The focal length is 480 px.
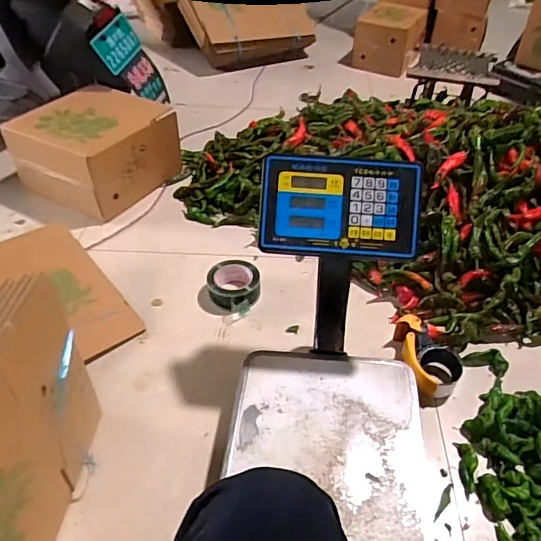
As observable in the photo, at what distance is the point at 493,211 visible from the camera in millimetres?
990

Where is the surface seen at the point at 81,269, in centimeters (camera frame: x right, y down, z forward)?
(-39.2, 0.1, 104.5)

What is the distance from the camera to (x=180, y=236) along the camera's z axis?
1218 mm

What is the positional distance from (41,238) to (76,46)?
62.3 cm

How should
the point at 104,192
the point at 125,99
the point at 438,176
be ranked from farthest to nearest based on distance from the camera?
1. the point at 125,99
2. the point at 104,192
3. the point at 438,176

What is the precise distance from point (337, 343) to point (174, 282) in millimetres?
413

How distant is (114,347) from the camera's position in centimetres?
96.6

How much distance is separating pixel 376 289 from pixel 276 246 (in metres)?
0.41

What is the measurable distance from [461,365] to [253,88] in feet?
4.29

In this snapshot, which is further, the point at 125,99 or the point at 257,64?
the point at 257,64

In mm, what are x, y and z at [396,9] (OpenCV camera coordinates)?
(494, -1012, 1899)

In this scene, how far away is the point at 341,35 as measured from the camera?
7.086 ft

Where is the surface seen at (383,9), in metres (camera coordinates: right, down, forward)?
(0.453, -1.030, 1.938)

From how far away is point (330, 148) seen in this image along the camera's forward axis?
1245mm

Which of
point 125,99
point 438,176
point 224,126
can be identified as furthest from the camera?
point 224,126

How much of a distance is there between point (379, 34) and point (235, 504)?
5.891 feet

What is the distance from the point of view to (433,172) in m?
1.05

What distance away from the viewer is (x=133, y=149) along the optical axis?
1.22 meters

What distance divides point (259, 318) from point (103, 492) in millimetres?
428

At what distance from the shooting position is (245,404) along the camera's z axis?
2.538 feet

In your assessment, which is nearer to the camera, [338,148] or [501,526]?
[501,526]

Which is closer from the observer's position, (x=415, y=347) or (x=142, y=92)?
(x=415, y=347)

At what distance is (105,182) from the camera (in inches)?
46.89
